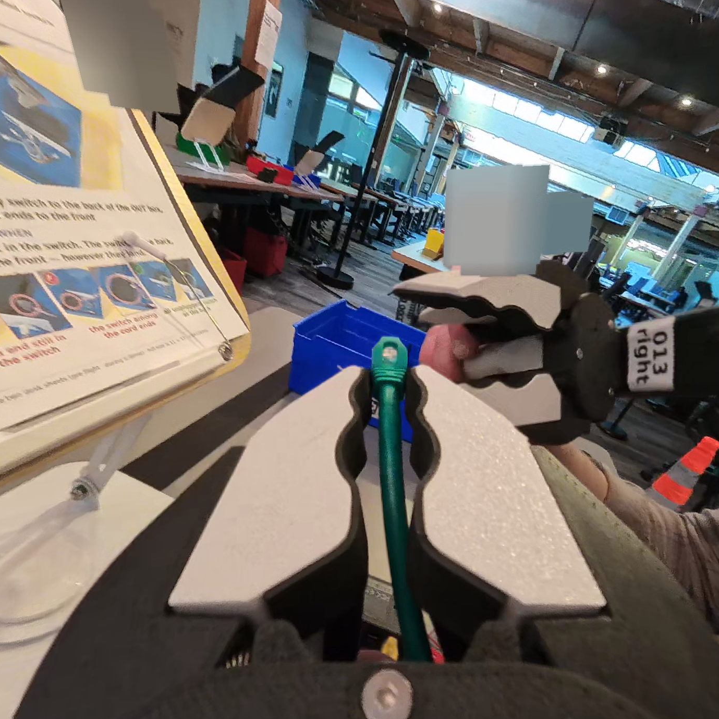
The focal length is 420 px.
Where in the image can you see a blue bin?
(350, 345)

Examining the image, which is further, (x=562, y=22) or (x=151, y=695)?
(x=562, y=22)

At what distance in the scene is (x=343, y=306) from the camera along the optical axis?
2.507 feet

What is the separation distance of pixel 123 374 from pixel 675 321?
0.298m

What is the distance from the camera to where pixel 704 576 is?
0.363 meters

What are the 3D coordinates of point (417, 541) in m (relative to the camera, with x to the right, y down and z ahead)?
(0.010, 0.032, 0.069)

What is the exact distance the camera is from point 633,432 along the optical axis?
3170mm

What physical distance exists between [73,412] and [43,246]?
9.8 cm

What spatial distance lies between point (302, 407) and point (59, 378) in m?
0.167

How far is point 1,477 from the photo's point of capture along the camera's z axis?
18.4 cm

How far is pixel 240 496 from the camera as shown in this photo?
8.0 centimetres

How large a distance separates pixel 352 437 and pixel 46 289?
21.2 centimetres

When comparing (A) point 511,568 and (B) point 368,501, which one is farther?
(B) point 368,501

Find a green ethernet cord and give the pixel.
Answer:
[390,475]

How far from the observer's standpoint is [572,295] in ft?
0.751

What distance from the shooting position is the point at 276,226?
11.182 feet

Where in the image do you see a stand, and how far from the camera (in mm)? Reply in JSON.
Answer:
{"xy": [52, 231], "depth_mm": 249}

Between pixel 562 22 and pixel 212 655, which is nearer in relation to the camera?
pixel 212 655

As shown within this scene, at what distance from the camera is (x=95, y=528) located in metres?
0.339

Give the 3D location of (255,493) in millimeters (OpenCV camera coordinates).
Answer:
(-20, 26, 81)
